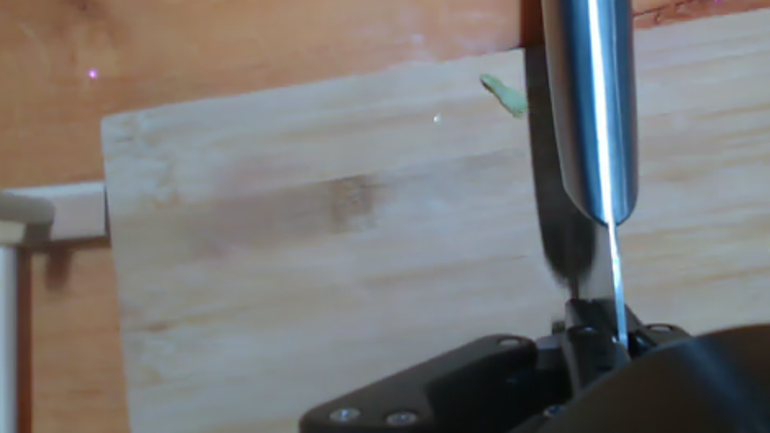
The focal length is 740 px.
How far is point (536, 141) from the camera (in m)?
0.21
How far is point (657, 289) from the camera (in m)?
0.21
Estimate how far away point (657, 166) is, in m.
0.21
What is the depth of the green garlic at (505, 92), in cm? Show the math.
Real size ≈ 1.6 cm
Endpoints: (487, 74), (525, 113)
Size in pixels = √((525 - 487)² + (113 - 74)²) = 54 px
Depth = focal length · real size / size in pixels = 740 · 1.6 / 54 = 21.9 cm
